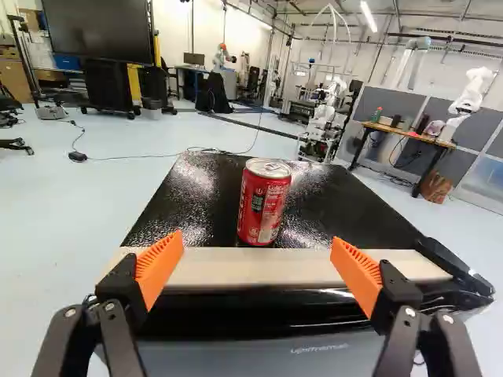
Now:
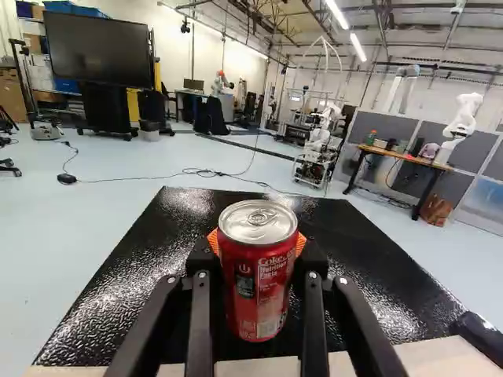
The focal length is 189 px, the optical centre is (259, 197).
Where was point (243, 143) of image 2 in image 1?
[246, 122]
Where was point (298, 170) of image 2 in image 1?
[301, 148]
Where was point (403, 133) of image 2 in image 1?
[409, 110]
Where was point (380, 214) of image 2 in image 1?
[379, 188]
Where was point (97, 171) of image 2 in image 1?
[105, 149]
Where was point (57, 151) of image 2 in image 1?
[64, 131]
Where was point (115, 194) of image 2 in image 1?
[126, 171]
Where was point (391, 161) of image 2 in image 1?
[395, 139]
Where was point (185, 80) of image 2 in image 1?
[185, 54]
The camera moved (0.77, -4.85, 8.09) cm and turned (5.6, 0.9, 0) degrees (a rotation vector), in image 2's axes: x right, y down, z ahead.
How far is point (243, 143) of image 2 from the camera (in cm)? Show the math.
In image 1: (246, 122)
Lens distortion: small
Without the rotation = (246, 122) rotated by (-5.6, -0.9, 0) degrees = (243, 143)
Disparity in x = 243 - 243 = 0 px, too small to triangulate
Depth by eye ~ 503.7 cm
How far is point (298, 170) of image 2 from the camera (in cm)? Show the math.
In image 1: (301, 148)
Lens distortion: small
Without the rotation = (301, 148) rotated by (-5.6, -0.9, 0) degrees = (297, 167)
Disparity in y = 167 - 170 = -3 px, too small to triangulate
Depth by eye ~ 303.9 cm
